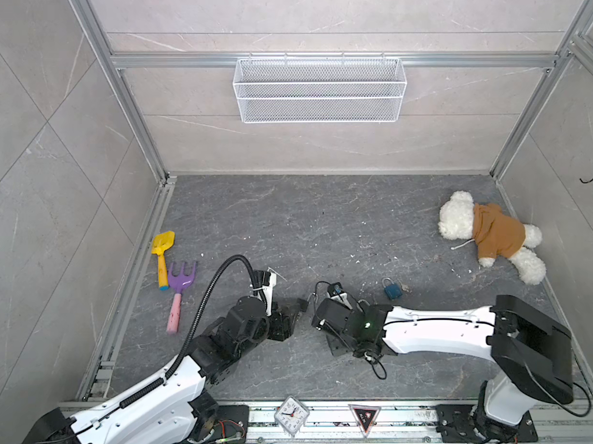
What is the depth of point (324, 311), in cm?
65.5
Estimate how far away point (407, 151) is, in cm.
120.6
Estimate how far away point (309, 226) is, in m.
1.089
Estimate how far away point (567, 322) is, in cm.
94.8
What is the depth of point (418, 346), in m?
0.563
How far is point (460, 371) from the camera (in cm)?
82.4
